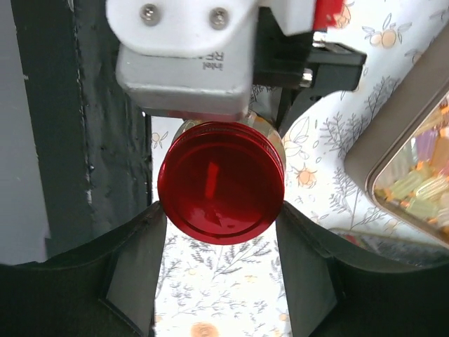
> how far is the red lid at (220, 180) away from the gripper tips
0.024 meters
